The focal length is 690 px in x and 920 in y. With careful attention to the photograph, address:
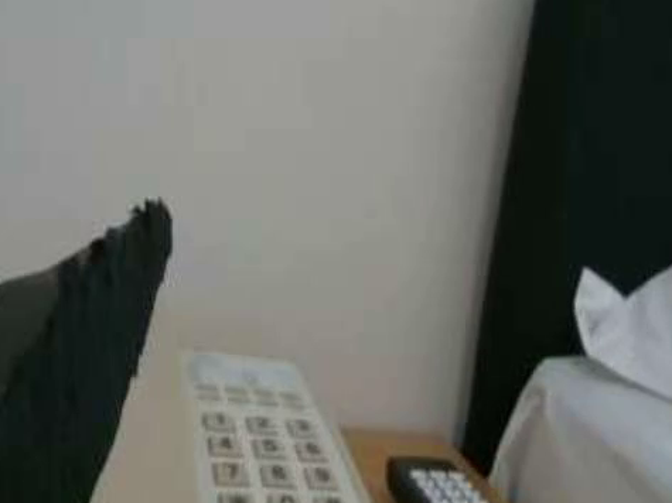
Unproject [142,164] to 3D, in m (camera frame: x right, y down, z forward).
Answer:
(-0.139, -0.047, 0.513)

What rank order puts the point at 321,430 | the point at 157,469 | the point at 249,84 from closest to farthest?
the point at 157,469 < the point at 321,430 < the point at 249,84

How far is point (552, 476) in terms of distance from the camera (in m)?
0.49

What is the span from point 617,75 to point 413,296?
228mm

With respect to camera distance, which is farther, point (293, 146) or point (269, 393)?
point (293, 146)

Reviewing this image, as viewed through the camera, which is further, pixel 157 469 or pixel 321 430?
pixel 321 430

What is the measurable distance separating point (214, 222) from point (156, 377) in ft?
0.58

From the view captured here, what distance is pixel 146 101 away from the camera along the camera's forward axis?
0.51m

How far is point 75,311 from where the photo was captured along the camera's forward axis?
94 mm

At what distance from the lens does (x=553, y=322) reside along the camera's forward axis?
1.934ft

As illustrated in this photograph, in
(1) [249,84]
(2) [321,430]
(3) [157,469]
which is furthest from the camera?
(1) [249,84]

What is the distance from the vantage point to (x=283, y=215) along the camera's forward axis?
552 millimetres

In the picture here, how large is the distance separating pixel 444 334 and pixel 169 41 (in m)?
0.30

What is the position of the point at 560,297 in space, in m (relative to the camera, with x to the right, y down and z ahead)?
(0.196, 0.030, 0.589)

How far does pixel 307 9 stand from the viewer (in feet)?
1.77

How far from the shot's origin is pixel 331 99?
55.4 centimetres

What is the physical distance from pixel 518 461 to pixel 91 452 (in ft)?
1.59

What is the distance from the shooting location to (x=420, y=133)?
58.3cm

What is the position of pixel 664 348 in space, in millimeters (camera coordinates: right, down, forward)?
(274, 61, 557)

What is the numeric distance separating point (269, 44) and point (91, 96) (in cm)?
13.0

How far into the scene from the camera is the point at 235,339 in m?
0.55

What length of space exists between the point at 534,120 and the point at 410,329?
0.17m

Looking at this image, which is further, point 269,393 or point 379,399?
point 379,399
